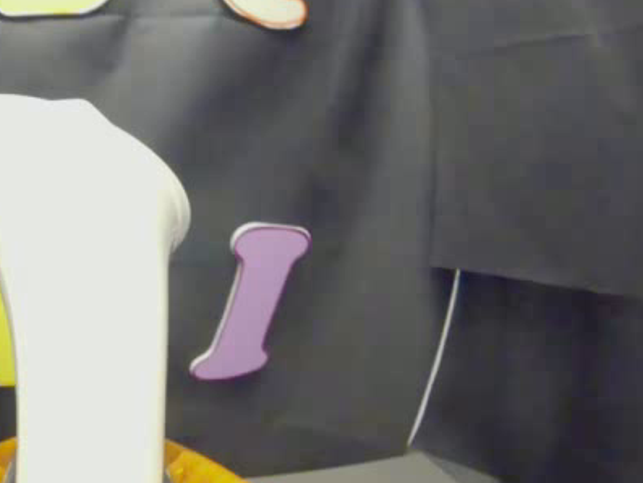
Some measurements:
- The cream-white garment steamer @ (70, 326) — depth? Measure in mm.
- approx. 108 millimeters
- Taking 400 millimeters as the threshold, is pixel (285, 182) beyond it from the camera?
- yes
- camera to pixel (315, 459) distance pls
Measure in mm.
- approx. 938 millimeters
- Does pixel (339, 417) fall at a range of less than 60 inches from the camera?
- yes
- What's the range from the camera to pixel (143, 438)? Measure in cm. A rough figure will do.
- approx. 11 centimeters
